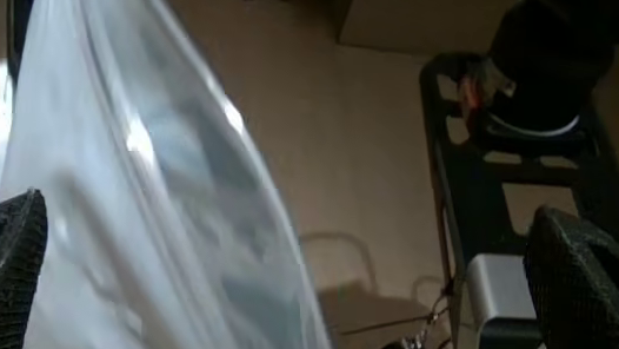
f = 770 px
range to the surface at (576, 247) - 0.11 meters
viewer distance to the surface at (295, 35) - 1.66 meters
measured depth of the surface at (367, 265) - 1.31 meters
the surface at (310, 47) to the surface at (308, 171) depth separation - 0.23 meters
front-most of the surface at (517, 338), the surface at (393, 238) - the surface at (517, 338)
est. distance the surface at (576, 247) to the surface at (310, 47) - 1.56 meters
